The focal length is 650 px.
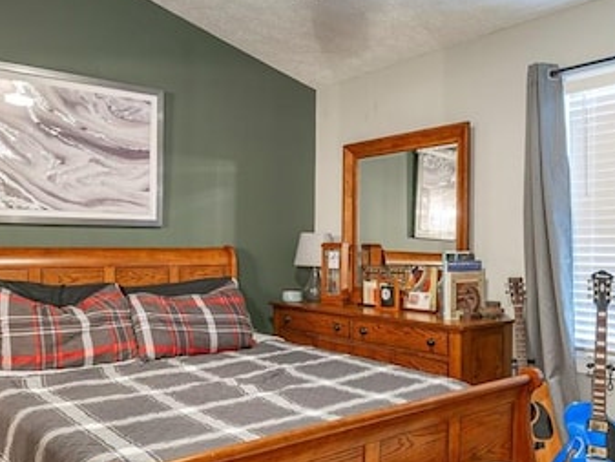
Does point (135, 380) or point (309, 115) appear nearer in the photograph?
point (135, 380)

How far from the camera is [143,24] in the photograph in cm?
398

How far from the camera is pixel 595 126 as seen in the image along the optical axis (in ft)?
10.1

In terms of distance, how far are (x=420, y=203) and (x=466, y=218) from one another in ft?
1.17

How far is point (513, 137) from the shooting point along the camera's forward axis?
3396 mm

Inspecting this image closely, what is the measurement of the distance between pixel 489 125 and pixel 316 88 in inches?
62.0

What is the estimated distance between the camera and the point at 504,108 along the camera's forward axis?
3.45 meters

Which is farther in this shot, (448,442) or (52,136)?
(52,136)

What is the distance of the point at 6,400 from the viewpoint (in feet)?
7.53

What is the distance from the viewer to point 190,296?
344 centimetres

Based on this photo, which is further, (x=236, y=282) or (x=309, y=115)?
(x=309, y=115)

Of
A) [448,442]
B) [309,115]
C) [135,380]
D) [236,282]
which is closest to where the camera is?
[448,442]

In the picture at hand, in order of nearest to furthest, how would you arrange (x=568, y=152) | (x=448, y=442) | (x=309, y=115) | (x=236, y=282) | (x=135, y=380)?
(x=448, y=442), (x=135, y=380), (x=568, y=152), (x=236, y=282), (x=309, y=115)

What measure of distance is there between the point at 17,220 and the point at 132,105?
36.2 inches

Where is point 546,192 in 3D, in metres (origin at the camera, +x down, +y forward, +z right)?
(-0.18, 3.07, 1.16)

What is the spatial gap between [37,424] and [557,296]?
2267mm

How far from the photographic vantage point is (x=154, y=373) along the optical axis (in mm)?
2766

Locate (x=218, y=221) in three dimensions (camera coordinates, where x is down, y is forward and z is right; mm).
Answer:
(-51, 4232, -568)

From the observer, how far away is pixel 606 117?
9.95 ft

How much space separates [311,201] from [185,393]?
2.49 metres

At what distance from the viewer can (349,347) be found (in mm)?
3709

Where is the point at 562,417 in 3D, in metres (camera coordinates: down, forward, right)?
(0.87, 2.88, 1.19)

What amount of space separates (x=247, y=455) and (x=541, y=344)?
1.90 meters
